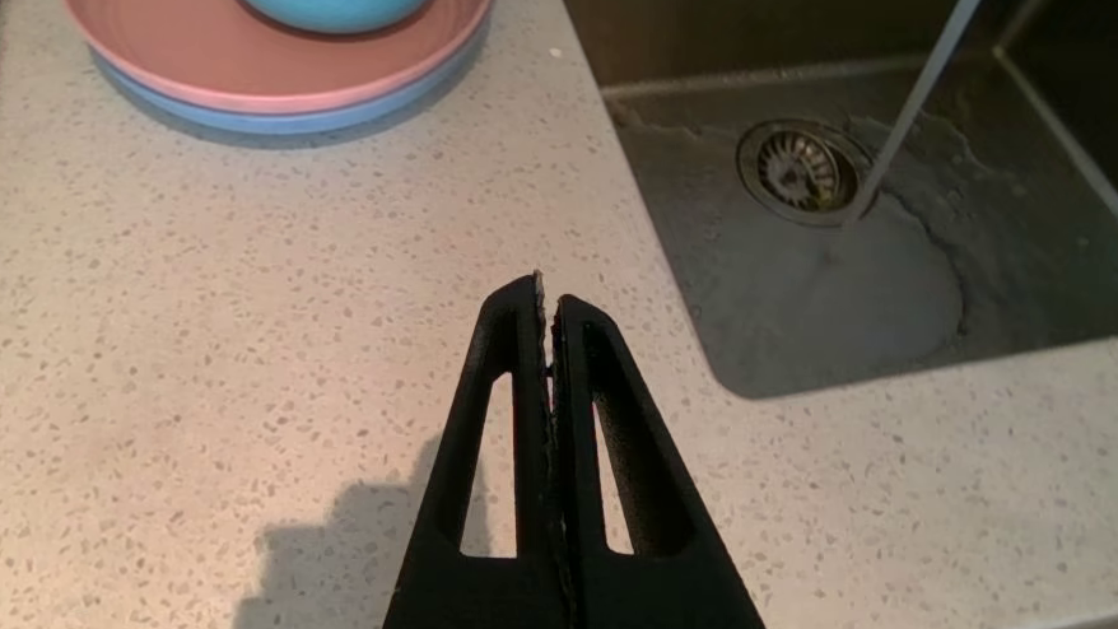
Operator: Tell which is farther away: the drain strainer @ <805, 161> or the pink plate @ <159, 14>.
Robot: The drain strainer.
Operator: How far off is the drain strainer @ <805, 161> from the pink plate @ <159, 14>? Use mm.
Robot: 501 mm.
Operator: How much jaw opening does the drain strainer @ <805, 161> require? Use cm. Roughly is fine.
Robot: 10 cm.
